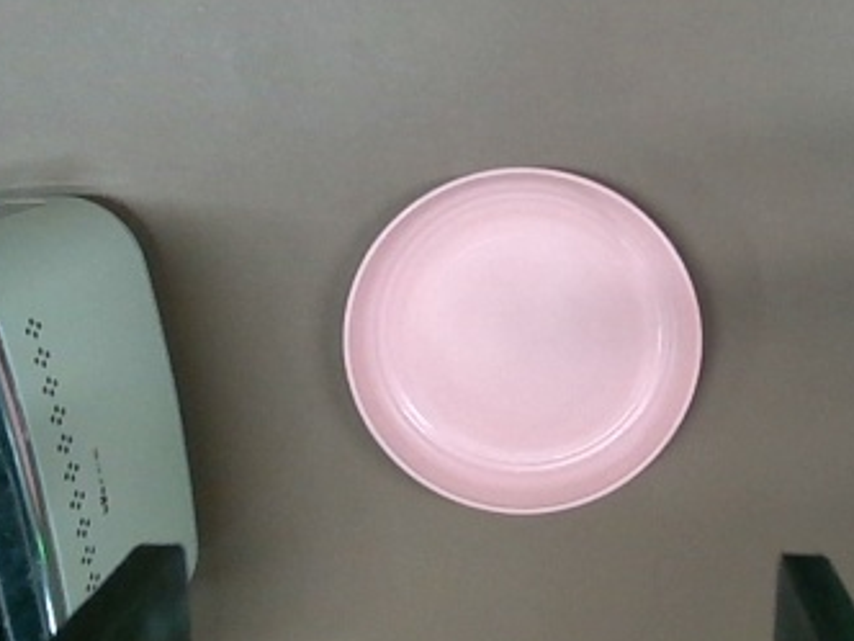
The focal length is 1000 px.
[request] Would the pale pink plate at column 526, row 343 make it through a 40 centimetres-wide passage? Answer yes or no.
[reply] yes
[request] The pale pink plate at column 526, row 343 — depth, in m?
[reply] 0.570
